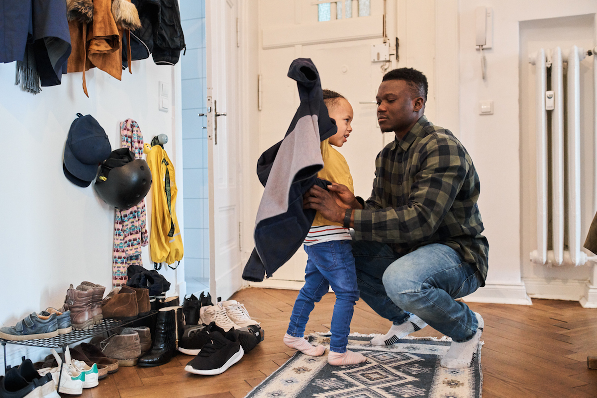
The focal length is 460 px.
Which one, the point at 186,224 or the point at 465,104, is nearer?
the point at 465,104

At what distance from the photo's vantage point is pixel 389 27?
3.02 metres

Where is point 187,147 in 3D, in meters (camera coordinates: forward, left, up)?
(3.77, 0.91, 0.42)

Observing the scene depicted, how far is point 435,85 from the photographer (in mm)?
2898

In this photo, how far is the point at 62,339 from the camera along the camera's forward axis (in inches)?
61.8

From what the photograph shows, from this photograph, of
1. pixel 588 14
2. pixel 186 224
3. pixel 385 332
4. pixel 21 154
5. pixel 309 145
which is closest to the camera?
pixel 309 145

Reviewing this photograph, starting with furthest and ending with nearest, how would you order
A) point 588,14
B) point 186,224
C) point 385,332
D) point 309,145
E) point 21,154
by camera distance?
point 186,224
point 588,14
point 385,332
point 21,154
point 309,145

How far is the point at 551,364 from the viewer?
5.60ft

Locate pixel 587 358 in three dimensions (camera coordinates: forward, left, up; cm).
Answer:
(170, -106, -59)

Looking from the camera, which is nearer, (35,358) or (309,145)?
(309,145)

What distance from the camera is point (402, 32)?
3.00 m

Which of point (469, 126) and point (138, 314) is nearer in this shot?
point (138, 314)

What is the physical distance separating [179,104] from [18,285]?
1.44 m

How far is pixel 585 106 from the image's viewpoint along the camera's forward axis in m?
2.72

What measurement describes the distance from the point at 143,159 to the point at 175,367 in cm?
99

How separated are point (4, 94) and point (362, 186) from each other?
2104 millimetres

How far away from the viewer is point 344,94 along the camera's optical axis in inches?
123

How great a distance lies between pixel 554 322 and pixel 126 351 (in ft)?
6.62

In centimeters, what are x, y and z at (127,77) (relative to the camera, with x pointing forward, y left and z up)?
(233, 86, 61)

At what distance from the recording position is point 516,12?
2752 mm

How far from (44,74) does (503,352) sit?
2.08m

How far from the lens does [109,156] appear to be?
2098 mm

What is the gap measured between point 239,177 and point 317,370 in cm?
173
